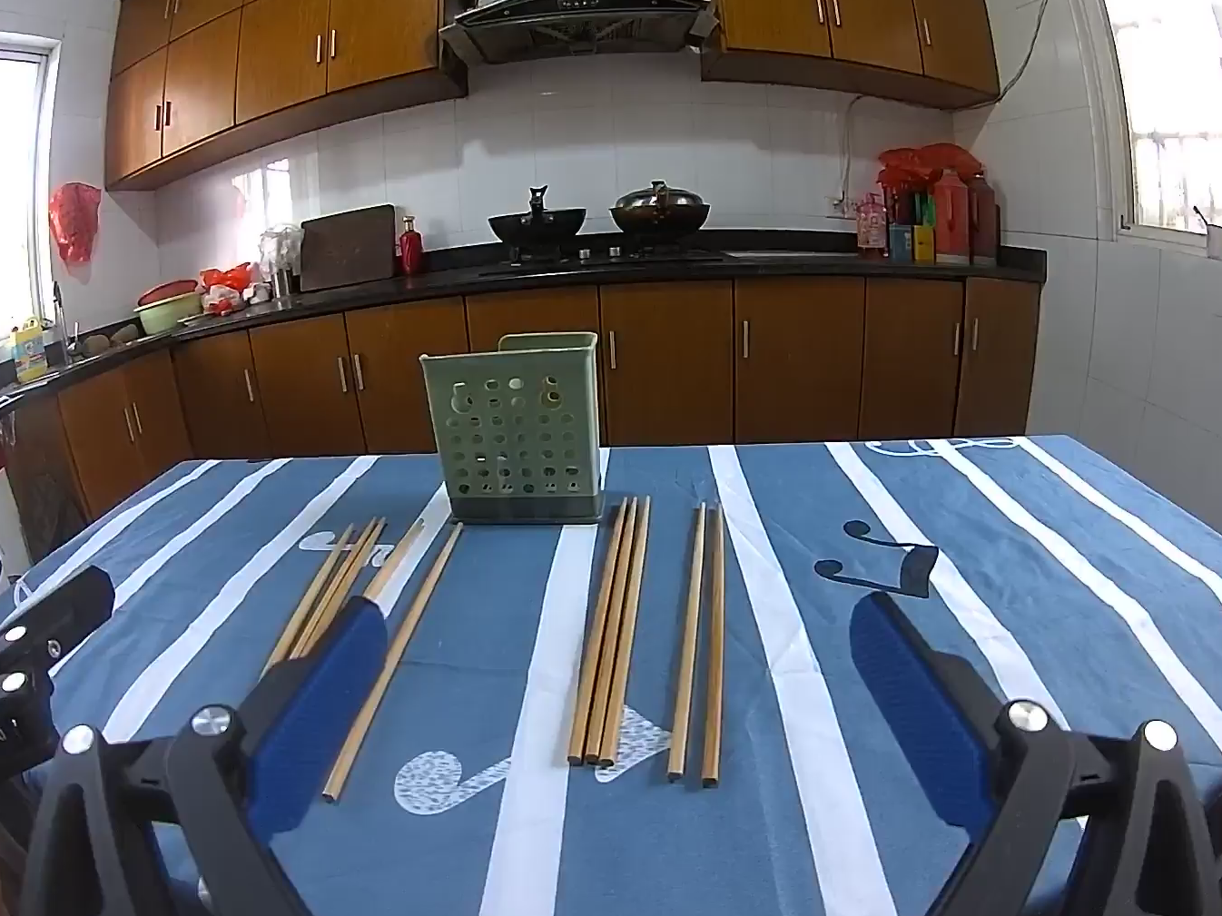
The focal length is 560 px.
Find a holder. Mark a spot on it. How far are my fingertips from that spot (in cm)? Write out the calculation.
Where the fingertips would meet: pixel (626, 600), depth ≈ 12.9 cm
Holder: pixel (516, 437), depth ≈ 42.0 cm
Forward = object depth − fingertip depth = 42.0 − 12.9 = 29.1 cm
Right of the fingertips ≈ -8.1 cm
Down from the fingertips ≈ -4.4 cm
Total distance = √(forward² + right² + down²) = √(29.1² + (-8.1)² + (-4.4)²) = 30.5 cm
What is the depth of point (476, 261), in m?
1.951
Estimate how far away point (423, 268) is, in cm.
193.4
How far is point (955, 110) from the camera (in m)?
1.728
